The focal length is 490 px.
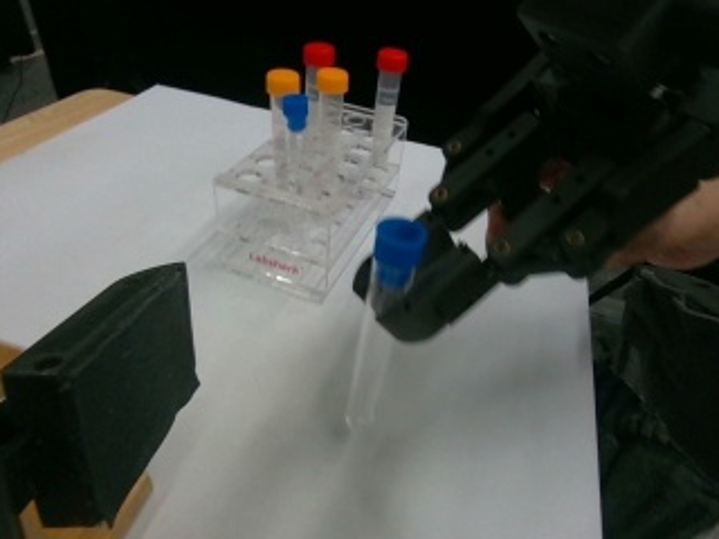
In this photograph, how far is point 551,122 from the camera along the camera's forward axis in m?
0.18

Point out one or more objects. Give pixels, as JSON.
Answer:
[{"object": "held tube", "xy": [374, 337]}]

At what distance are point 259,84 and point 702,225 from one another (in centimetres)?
111.8

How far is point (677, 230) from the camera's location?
0.18 m

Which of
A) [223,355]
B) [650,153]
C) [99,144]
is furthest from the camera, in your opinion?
[99,144]

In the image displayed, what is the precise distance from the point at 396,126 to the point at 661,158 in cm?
26.8

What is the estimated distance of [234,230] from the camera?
37.3 centimetres

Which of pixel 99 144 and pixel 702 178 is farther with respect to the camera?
pixel 99 144

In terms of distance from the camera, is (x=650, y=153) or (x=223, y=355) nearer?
(x=650, y=153)

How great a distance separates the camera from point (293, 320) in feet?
1.03

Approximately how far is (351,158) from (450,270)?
0.657ft

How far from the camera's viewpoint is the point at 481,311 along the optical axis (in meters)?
0.34

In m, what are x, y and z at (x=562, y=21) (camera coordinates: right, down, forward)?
(0.061, -0.074, 0.145)

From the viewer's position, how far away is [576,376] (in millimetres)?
297

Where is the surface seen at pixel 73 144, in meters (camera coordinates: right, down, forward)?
(-0.270, -0.118, 0.457)

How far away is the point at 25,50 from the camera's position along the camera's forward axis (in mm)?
2175

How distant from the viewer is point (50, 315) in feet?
0.97

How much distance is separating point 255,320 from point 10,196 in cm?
24.3
